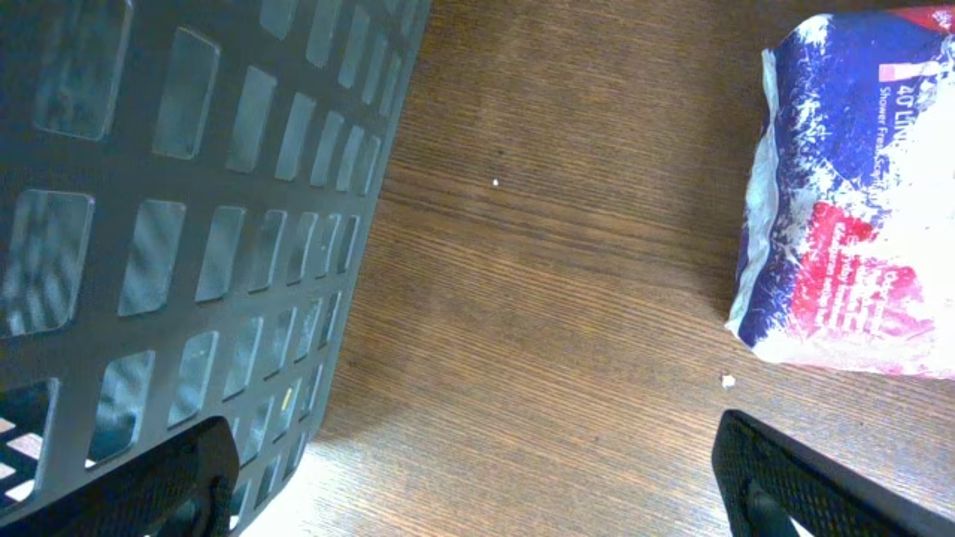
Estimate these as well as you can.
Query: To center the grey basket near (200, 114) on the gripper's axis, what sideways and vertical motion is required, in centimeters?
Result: left: 6, up: 6
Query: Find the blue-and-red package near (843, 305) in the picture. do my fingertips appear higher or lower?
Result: lower
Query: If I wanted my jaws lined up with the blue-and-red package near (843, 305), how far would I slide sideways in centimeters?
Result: right: 13
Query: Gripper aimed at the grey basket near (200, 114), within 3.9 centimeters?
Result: nope
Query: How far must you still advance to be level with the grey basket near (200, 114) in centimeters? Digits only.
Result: 5
